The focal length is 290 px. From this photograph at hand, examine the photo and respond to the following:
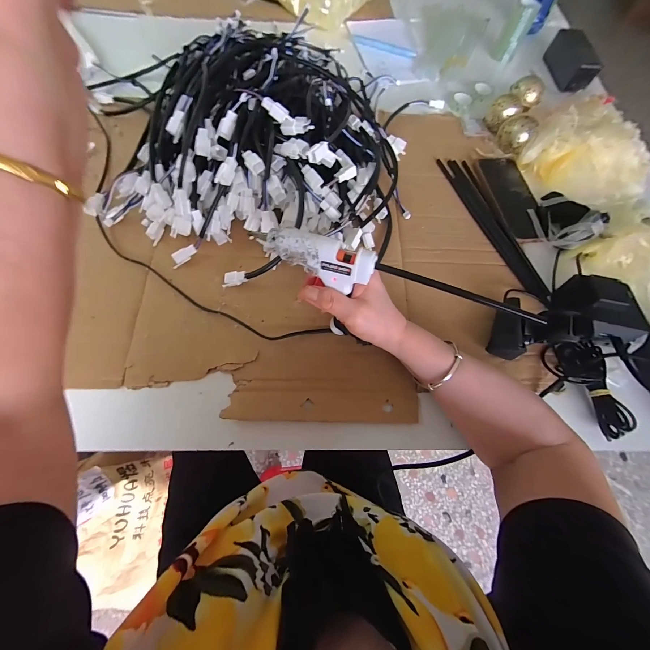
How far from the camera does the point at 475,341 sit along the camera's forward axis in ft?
1.179

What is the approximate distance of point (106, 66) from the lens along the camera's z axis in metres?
0.551

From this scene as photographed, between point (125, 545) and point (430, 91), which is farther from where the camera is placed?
point (125, 545)

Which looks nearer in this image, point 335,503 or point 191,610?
point 191,610

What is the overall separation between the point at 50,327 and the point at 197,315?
0.204m

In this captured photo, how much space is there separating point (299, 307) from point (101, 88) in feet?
1.842

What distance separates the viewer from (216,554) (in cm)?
21.4

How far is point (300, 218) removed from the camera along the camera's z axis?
1.172ft

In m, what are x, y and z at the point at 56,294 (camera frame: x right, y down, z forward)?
(-0.151, -0.017, 0.161)

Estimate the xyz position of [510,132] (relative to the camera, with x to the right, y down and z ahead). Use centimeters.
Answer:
(31.7, -32.9, 49.3)

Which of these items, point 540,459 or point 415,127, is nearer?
point 540,459

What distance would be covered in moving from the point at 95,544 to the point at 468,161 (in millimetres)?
1175

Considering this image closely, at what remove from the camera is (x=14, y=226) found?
141mm

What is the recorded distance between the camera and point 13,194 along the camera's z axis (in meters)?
0.140

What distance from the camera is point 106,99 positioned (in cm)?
50.0

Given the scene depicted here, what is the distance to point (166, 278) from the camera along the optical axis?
0.378 meters

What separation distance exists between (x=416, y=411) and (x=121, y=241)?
0.445 m

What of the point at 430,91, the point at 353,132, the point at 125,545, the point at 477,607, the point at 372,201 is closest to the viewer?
the point at 477,607

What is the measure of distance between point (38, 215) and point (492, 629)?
369 millimetres

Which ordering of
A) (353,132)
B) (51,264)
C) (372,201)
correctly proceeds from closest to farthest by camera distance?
(51,264)
(372,201)
(353,132)

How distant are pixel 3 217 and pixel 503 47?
3.016 feet

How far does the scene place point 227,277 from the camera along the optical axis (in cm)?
37.1

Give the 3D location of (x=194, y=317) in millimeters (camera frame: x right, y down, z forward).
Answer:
(-165, -9, 363)
